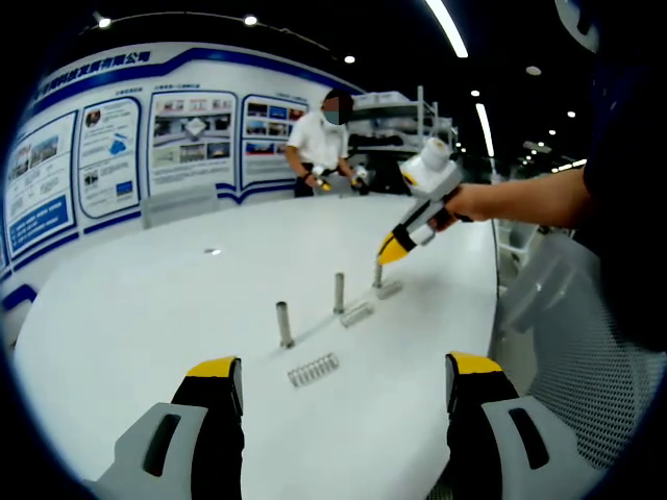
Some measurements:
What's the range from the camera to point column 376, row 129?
The camera sees point column 376, row 129 at a depth of 280.9 cm.
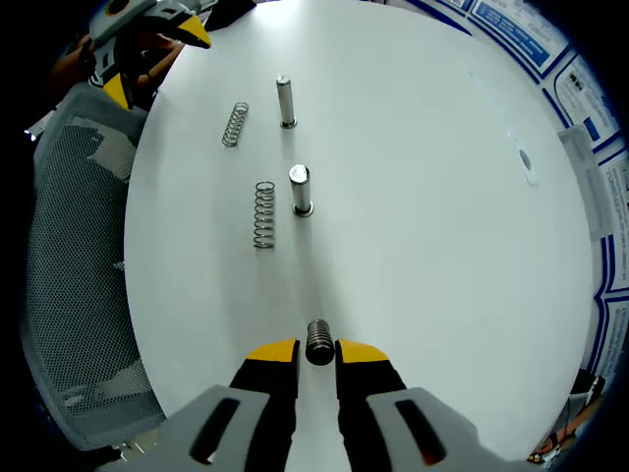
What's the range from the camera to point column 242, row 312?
The camera sees point column 242, row 312 at a depth of 15.0 cm.
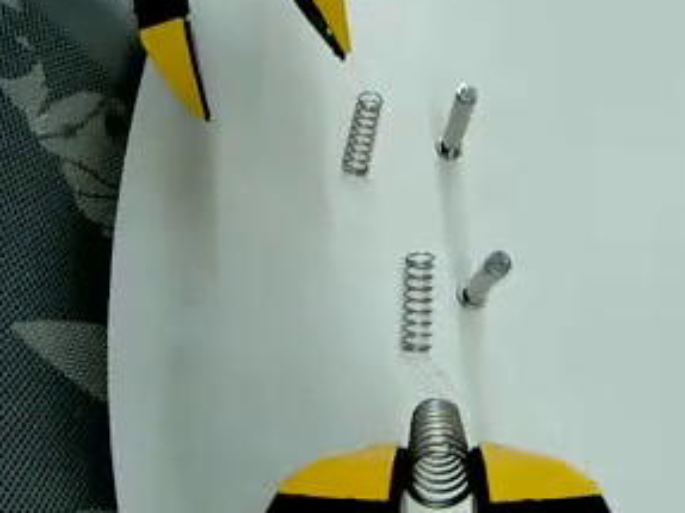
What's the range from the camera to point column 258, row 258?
The camera sees point column 258, row 258 at a depth of 27.7 cm.
